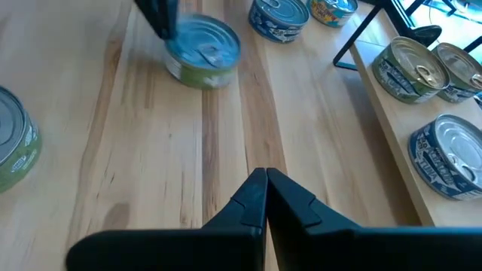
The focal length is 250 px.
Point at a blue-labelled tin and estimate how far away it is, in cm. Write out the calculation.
Pixel: (446, 143)
Edges: (445, 115), (445, 196)
Apparent size = 196 - 115 = 81 px
Real size ~ 8.4 cm
Depth = focal length * real size / apparent size = 250 * 8.4 / 81 = 25.9 cm
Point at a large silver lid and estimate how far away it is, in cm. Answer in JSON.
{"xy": [459, 135], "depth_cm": 25.2}
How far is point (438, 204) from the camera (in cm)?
23.8
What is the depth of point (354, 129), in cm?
31.9
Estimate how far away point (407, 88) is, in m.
0.29
